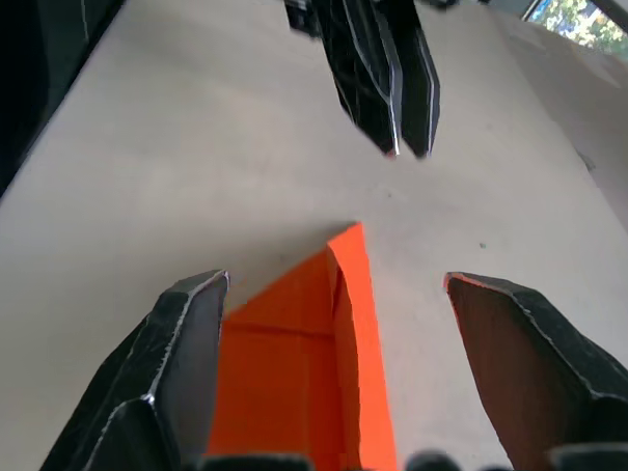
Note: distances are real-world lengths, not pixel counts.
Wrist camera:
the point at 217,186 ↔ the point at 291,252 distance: 5.0 centimetres.
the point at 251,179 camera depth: 21.4 centimetres.
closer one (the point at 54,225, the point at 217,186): The point at 54,225.
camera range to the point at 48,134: 18.2 centimetres.
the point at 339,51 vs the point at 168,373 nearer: The point at 168,373.
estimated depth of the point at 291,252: 19.6 centimetres.
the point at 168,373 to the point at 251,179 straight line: 16.1 centimetres.
